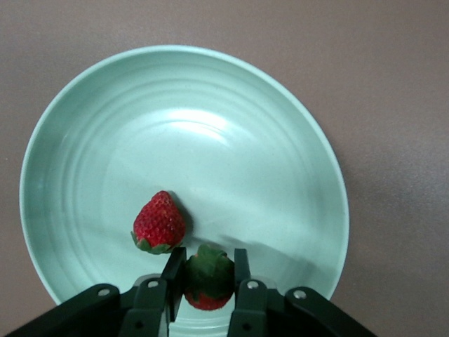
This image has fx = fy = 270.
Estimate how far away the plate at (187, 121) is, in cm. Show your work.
True span ≈ 18.7 cm
Opposite edges: (21, 176), (340, 170)
Apparent span = √((340 − 21)² + (176 − 170)²) = 319 px
Distance = focal length × true span ÷ apparent span = 270 × 18.7 ÷ 319 = 15.8 cm
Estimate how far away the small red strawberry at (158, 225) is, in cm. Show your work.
True span ≈ 3.1 cm
Opposite edges: (133, 240), (180, 212)
Apparent span = √((180 − 133)² + (240 − 212)²) = 55 px
Distance = focal length × true span ÷ apparent span = 270 × 3.1 ÷ 55 = 15.2 cm
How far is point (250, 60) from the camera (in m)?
0.162
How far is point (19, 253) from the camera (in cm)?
20.8
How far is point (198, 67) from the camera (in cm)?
15.1
